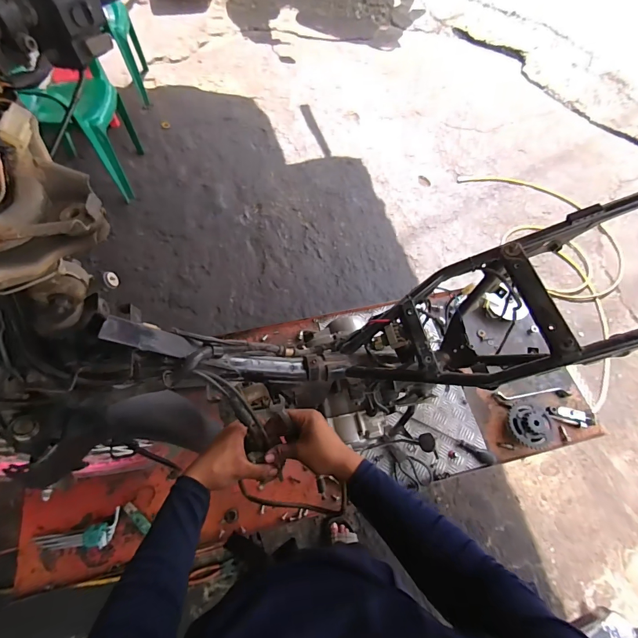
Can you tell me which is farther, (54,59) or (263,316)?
(263,316)

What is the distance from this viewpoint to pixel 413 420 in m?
1.109

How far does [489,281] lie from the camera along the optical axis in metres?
0.691

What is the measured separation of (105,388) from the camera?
1.477ft

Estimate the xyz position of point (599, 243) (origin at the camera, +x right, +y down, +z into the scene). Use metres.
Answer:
(1.628, -0.436, 2.043)

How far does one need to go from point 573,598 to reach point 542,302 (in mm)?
1353

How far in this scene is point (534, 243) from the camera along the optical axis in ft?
2.100

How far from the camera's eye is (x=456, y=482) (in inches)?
56.79

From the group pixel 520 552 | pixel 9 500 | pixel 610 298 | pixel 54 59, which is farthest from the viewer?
pixel 610 298

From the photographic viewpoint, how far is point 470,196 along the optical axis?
2218mm

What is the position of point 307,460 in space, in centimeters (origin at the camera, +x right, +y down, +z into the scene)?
(-1.6, 19.9, 49.5)

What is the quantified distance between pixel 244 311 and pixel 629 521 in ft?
6.028

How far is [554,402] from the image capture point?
3.774 feet

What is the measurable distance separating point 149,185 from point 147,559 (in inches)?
82.22

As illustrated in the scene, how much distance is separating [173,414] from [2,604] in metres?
1.244

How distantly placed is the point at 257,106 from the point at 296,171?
0.693 metres

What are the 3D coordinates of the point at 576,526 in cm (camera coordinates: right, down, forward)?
(100.0, 80.6, 136.8)

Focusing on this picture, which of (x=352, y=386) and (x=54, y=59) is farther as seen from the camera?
(x=352, y=386)

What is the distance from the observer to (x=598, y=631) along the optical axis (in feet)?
3.675

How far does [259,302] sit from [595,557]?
1.709 m

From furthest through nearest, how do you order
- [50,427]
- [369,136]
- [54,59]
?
[369,136] → [50,427] → [54,59]

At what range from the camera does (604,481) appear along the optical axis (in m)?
1.446
